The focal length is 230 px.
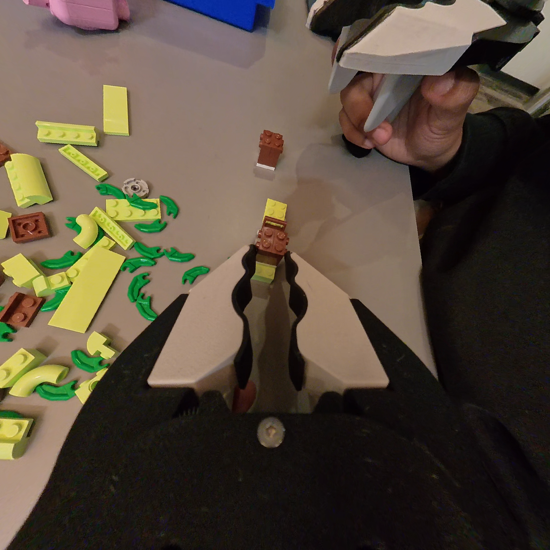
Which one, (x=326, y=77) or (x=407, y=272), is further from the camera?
(x=326, y=77)

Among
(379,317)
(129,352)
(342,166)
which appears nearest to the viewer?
(129,352)

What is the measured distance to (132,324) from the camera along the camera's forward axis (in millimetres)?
135

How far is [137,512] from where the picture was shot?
0.130ft

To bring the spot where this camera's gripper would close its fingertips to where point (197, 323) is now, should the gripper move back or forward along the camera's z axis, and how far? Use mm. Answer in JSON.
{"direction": "back", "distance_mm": 70}

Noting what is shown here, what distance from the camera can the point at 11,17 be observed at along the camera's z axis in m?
0.18

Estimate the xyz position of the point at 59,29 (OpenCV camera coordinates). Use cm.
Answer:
(-17.9, -20.4, 19.2)

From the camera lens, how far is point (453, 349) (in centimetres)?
16.5

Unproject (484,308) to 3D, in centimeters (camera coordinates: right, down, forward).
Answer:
(14.8, 2.4, 16.3)

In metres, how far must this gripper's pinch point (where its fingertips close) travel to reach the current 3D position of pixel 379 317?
0.10

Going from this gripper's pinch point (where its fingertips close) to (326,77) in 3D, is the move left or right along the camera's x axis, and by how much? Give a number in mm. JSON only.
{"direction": "right", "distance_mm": 60}

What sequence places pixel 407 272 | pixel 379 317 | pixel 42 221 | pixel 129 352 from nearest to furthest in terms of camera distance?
pixel 129 352
pixel 42 221
pixel 379 317
pixel 407 272

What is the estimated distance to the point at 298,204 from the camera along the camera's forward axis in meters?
0.20

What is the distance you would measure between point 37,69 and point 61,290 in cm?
18.0

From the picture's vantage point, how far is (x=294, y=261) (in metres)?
0.12

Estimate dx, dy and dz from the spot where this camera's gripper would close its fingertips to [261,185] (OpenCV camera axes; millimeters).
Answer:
(-11, -61, 41)

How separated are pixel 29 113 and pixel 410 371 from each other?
271mm

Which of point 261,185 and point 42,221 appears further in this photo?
point 261,185

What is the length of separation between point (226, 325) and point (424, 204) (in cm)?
28.1

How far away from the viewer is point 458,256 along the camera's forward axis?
7.73 inches

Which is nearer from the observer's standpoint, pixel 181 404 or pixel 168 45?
pixel 181 404

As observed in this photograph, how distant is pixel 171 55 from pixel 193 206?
6.48 inches

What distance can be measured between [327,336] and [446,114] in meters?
0.19

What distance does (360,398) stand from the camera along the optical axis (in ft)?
0.20

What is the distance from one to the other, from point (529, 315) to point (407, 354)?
0.479 feet

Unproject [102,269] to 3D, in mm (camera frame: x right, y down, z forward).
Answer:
(-102, -3, 136)

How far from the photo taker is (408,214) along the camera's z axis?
230 millimetres
